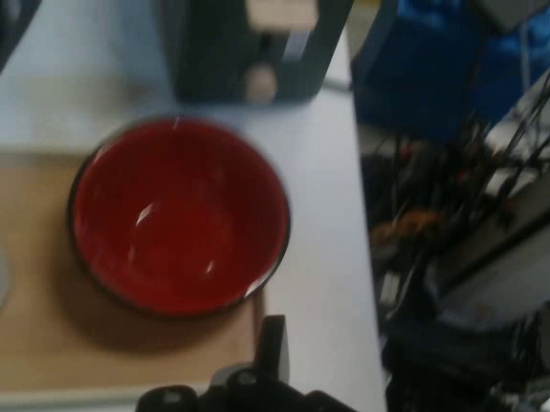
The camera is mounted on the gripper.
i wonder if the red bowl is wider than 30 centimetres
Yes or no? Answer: no
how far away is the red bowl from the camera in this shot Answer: 47.2 centimetres
